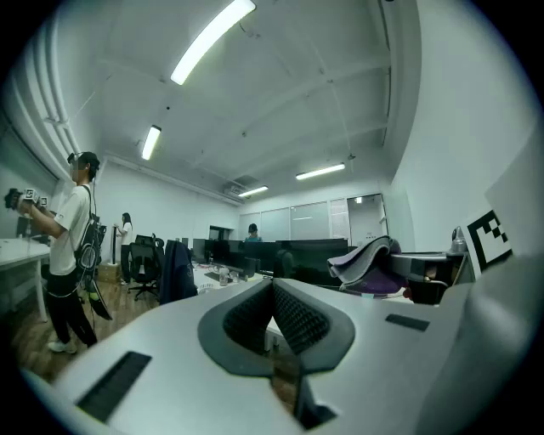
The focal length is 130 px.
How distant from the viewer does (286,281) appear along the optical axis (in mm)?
98

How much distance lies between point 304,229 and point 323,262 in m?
3.16

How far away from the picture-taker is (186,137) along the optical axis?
254.3cm

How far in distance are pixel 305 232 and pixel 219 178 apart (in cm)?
377.1

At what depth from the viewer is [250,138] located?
2901 mm

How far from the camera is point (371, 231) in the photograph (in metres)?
3.12

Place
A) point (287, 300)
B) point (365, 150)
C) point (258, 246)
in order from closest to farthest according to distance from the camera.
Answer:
point (287, 300), point (258, 246), point (365, 150)

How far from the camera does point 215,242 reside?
6.007 feet

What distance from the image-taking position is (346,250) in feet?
2.96

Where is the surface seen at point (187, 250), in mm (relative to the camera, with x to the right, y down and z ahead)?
(-814, 328, 1082)

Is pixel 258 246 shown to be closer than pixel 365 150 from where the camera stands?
Yes

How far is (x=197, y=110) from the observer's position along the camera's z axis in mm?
1942

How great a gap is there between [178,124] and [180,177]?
6.562 feet

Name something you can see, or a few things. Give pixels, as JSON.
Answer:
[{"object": "cloth", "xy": [375, 258]}]

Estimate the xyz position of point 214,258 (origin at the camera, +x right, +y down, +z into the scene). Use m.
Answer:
(-0.867, 0.640, 1.781)

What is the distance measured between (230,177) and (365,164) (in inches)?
180.78

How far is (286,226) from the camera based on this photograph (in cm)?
445.7
